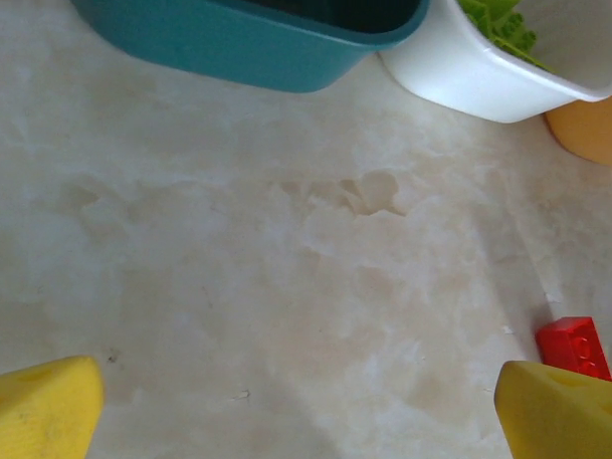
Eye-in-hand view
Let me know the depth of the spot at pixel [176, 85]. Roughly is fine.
roughly 7 inches
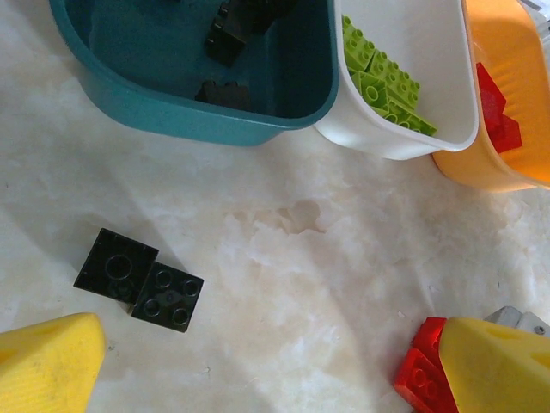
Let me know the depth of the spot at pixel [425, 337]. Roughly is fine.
roughly 11 inches
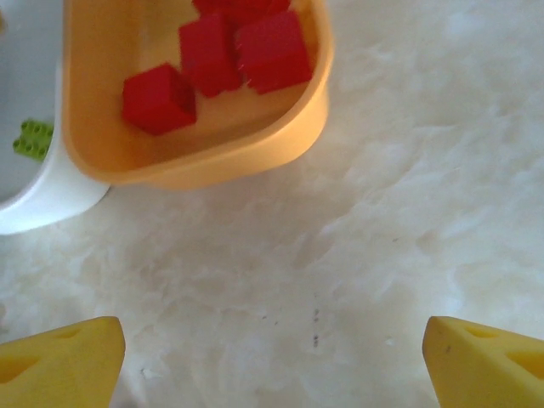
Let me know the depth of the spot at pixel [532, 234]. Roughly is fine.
roughly 7 inches
